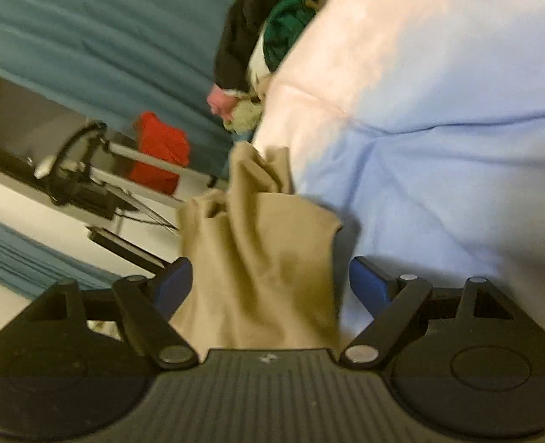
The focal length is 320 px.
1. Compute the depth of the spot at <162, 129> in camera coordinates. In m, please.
In camera coordinates, the spot at <162, 129> has a depth of 0.983 meters.
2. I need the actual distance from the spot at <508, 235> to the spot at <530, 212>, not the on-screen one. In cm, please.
The direct distance between the spot at <508, 235> and the spot at <530, 212> works out to 1.1 centimeters.
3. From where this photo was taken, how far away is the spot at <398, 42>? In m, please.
In this image, the depth of the spot at <398, 42> is roughly 0.160 meters.
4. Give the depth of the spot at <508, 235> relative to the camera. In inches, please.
Relative to the camera, the spot at <508, 235> sits at a depth of 3.5 inches.
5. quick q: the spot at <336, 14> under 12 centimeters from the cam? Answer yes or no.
No.
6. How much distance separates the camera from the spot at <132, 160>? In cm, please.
In this image, the depth of the spot at <132, 160> is roughly 98.2 centimeters.
